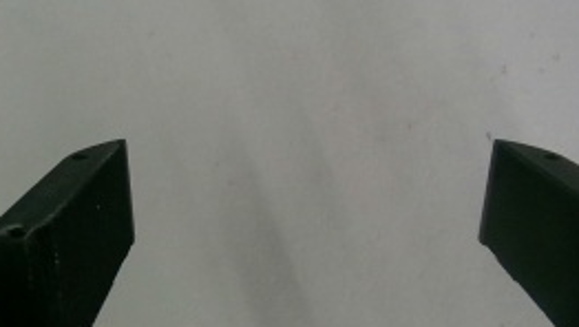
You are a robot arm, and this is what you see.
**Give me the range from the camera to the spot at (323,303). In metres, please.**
0.174 m

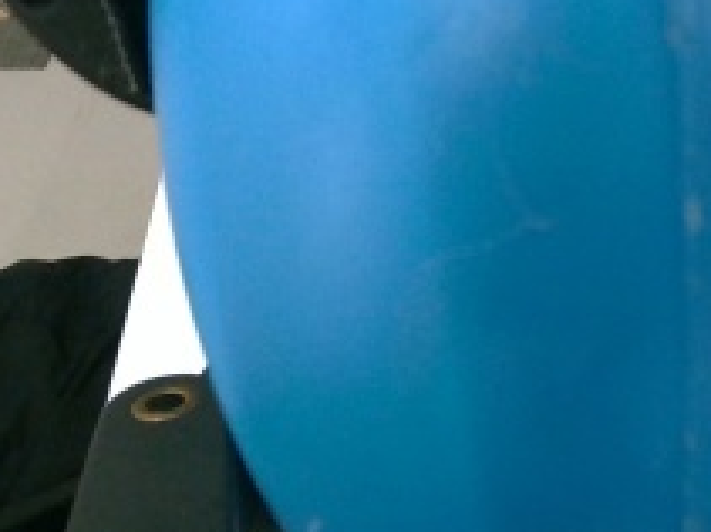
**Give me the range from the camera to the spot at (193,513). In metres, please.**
0.064 m

